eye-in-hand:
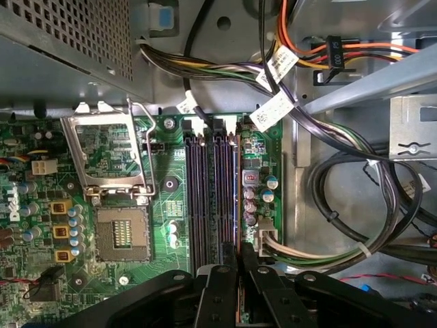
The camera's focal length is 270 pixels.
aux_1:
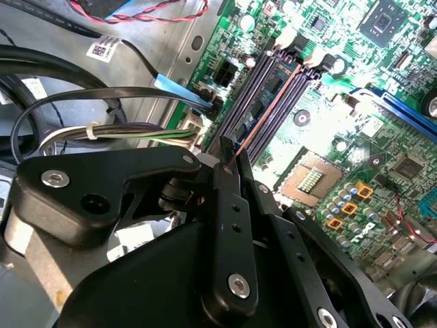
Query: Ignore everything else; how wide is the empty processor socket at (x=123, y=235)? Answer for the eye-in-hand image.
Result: 40mm
